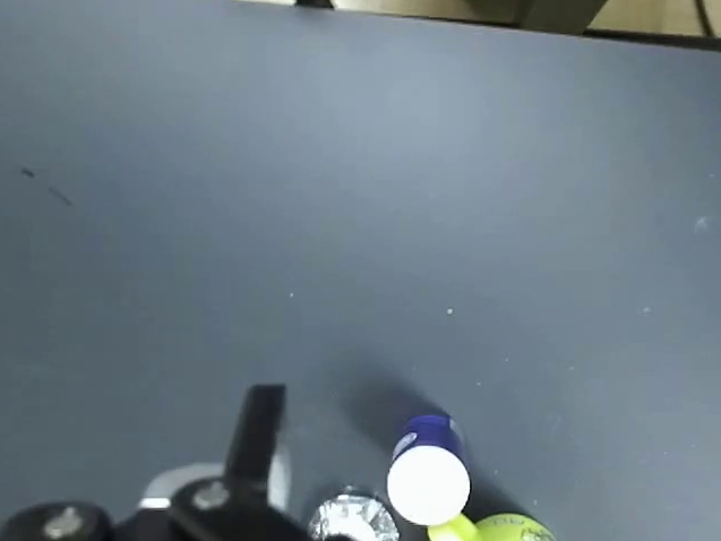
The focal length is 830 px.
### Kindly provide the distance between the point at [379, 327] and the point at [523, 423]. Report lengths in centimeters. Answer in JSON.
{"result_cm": 13.2}

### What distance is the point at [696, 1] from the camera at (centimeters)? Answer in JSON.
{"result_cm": 133.4}

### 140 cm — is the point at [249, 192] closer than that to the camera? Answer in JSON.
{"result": true}

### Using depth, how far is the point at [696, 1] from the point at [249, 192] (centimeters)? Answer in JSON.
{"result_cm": 99.7}

